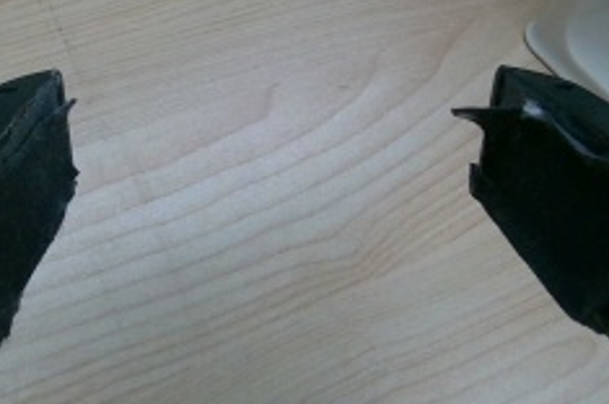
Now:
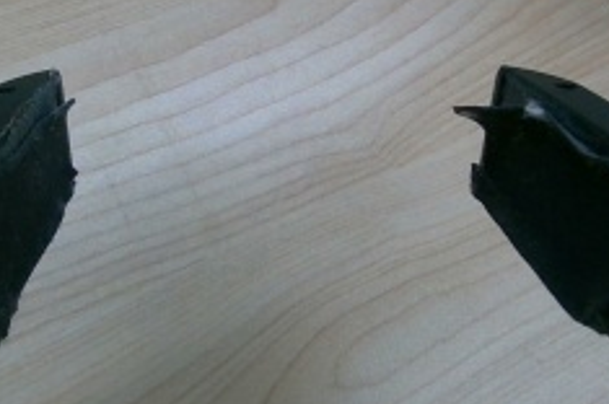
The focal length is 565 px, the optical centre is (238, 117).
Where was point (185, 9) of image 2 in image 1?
[182, 115]
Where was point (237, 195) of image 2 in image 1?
[225, 302]
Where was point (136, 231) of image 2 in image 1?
[127, 338]
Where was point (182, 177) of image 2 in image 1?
[174, 283]
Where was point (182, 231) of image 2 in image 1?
[172, 339]
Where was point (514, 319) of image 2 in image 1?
out of view
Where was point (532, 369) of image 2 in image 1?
out of view
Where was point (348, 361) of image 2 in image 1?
out of view
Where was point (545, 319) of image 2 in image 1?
out of view
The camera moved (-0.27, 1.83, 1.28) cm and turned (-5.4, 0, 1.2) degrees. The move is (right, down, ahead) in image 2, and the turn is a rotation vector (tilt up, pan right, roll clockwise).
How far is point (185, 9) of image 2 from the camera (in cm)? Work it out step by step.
Match in image 1: (182, 115)
Lens distortion: small
Corrected for the turn = (182, 115) rotated by (5.4, 0, -1.2) degrees = (181, 63)
Shift in y = 63 - 9 = 54 px
Pixels from centre = 63 - 117 = -54 px
Depth = (focal length * move down - pixels from centre * move ahead) / shift = (565 * 1.83 - (-54) * 1.28) / 54 = (1033.95 - (-69.12)) / 54 = 1103.07 / 54 = 20.4 cm
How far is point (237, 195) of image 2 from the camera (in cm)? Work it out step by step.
Match in image 1: (225, 302)
Lens distortion: small
Corrected for the turn = (225, 302) rotated by (5.4, 0, -1.2) degrees = (229, 245)
Shift in y = 245 - 195 = 50 px
Pixels from centre = 245 - 117 = 128 px
Depth = (focal length * move down - pixels from centre * move ahead) / shift = (565 * 1.83 - 128 * 1.28) / 50 = (1033.95 - 163.84) / 50 = 870.11 / 50 = 17.4 cm
